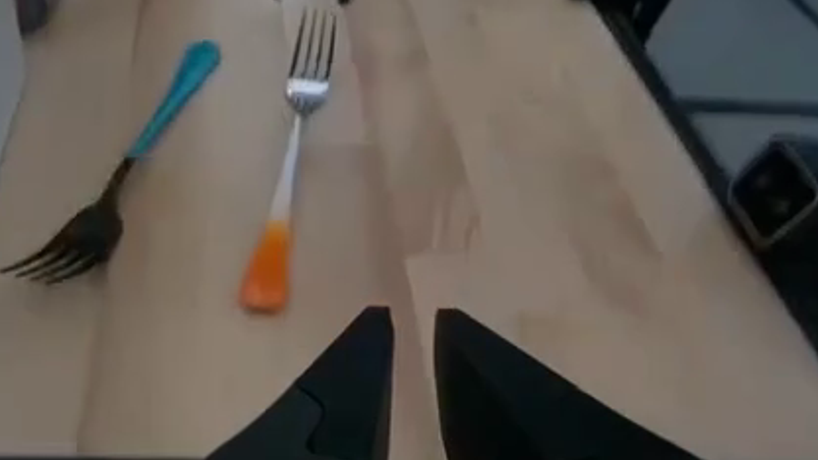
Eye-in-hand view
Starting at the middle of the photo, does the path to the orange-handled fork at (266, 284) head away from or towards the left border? towards
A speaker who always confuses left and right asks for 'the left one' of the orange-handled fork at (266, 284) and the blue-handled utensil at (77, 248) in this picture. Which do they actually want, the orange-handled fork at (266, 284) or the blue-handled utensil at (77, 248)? the orange-handled fork
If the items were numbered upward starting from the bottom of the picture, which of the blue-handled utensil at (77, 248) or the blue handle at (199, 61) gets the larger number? the blue handle
